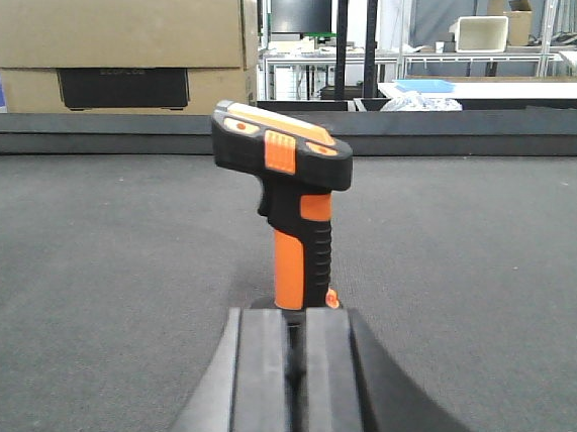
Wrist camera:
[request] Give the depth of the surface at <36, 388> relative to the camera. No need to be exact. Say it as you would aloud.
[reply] three hundred fifty-one millimetres
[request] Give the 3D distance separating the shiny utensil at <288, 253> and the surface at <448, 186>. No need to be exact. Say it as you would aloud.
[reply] not found
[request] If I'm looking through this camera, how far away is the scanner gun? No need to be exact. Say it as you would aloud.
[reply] three hundred fifty-six millimetres
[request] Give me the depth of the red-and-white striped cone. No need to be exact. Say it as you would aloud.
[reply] no red-and-white striped cone in view
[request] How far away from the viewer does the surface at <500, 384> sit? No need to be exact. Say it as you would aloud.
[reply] three hundred fifty-one millimetres
